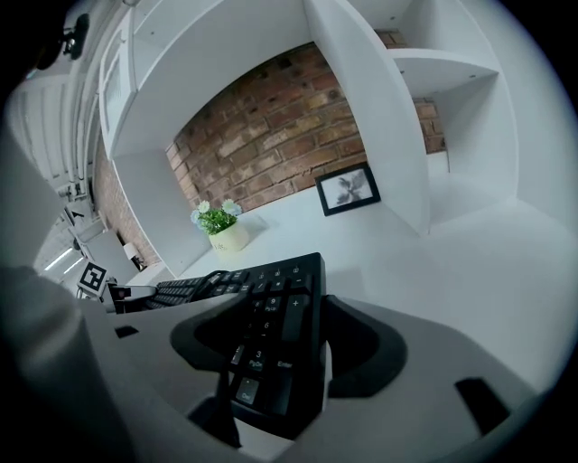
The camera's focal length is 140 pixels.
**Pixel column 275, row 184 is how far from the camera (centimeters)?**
48.3 cm or so.

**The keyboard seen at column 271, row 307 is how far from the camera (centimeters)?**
10.3 cm or so.

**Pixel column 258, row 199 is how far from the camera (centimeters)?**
52.5 cm or so.

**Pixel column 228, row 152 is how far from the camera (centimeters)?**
45.6 cm or so.

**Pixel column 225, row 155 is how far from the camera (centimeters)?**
46.5 cm or so.

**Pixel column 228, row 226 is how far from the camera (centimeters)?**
38.8 cm or so.

